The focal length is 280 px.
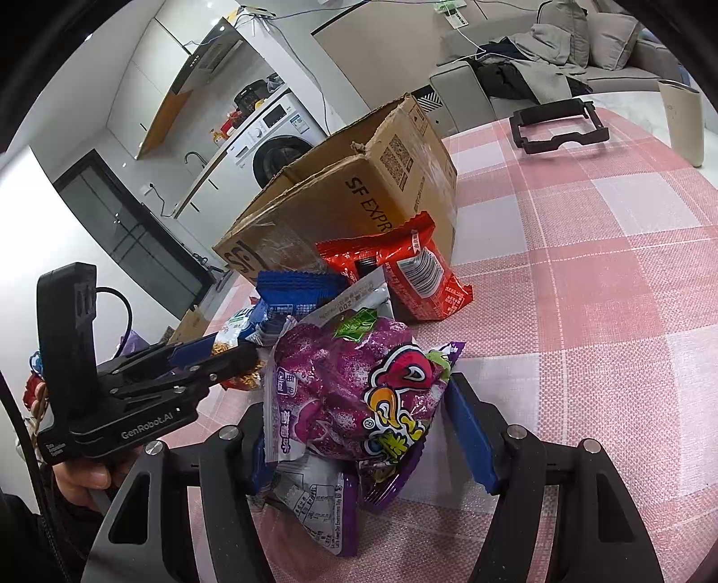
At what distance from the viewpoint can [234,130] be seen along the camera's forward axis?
1570mm

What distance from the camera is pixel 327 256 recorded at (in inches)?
6.28

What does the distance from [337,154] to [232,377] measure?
0.902ft

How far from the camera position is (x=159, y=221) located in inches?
83.14

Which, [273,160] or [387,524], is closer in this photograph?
[387,524]

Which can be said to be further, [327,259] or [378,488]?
[327,259]

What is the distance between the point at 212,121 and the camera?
1.76 metres

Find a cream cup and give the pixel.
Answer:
[682, 121]

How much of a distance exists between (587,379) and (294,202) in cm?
20.1

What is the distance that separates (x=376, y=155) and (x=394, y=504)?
187mm

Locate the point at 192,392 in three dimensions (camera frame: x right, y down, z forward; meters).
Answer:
(-0.103, 0.048, 0.129)

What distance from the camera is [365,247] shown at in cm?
15.1

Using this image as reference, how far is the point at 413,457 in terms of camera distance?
9.8 cm

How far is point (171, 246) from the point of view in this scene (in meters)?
2.26

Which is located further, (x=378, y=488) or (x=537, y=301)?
(x=537, y=301)

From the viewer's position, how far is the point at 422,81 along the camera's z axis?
1483mm

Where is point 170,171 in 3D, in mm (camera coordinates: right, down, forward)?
(-2203, -1508, 2123)

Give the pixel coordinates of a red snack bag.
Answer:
[404,274]

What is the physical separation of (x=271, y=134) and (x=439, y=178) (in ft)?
5.52

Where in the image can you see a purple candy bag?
(355, 390)
